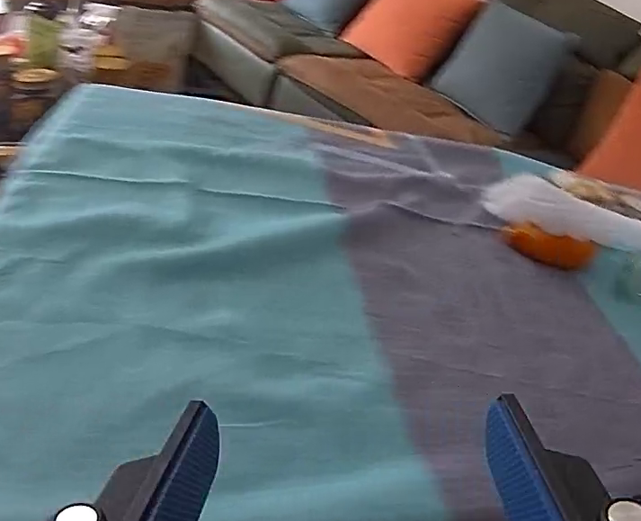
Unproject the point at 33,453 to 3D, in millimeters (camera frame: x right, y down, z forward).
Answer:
(-91, 60, 149)

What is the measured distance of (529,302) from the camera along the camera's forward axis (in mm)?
288

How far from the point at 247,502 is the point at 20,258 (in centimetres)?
14.1

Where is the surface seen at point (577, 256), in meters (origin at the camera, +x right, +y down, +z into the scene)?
(0.167, -0.003, 0.334)

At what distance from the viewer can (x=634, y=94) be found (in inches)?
50.72

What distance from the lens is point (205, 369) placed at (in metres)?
0.197

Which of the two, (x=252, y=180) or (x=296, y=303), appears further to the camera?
(x=252, y=180)

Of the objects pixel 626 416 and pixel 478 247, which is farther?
pixel 478 247

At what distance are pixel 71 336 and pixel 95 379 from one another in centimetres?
2.3

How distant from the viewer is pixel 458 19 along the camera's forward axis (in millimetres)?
1656

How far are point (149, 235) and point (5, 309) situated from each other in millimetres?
78

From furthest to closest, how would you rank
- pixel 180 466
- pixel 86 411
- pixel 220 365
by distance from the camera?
pixel 220 365 → pixel 86 411 → pixel 180 466

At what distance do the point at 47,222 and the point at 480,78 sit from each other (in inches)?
61.29

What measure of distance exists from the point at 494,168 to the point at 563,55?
3.982ft

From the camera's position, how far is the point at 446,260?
11.80 inches

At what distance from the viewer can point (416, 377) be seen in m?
0.222

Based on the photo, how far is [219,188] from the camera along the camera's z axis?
0.296 m

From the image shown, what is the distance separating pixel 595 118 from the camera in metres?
1.451

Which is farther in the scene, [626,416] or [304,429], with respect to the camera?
[626,416]

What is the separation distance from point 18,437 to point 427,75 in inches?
71.10

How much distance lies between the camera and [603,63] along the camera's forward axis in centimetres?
147.5

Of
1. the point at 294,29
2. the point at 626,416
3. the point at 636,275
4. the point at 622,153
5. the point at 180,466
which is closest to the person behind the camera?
the point at 180,466

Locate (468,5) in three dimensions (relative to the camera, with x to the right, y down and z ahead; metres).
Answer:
(0.473, -0.831, 1.623)
